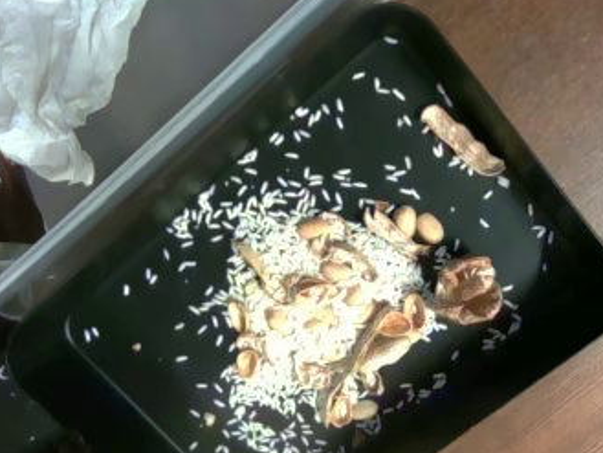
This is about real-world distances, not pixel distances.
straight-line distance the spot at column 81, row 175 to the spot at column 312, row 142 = 11.2cm.
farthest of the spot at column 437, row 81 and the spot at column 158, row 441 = The spot at column 158, row 441.
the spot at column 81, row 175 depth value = 26.3cm.
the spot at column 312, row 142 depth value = 31.2cm.
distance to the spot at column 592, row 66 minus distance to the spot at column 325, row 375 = -4.7cm.
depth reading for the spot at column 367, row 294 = 31.8cm.
